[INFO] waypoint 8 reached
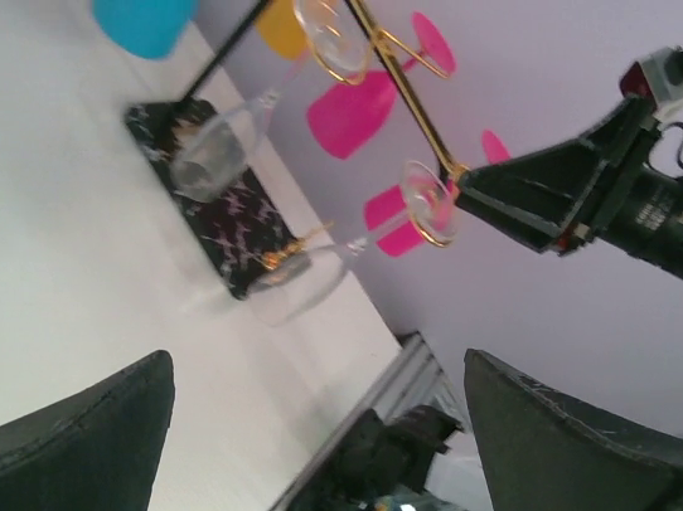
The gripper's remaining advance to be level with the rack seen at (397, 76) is 38.1 centimeters.
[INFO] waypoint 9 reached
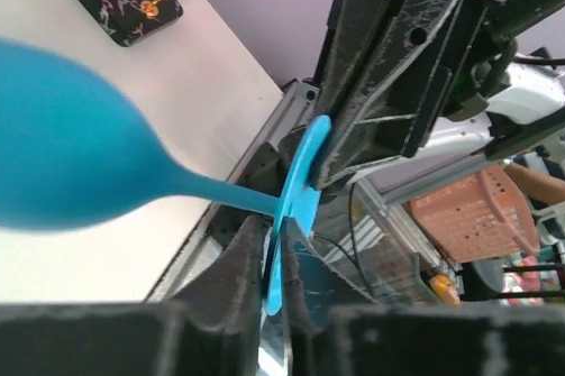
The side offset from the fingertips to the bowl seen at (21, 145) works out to 8.4 centimeters to the left.
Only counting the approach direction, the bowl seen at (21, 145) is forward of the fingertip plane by 2.1 centimeters.
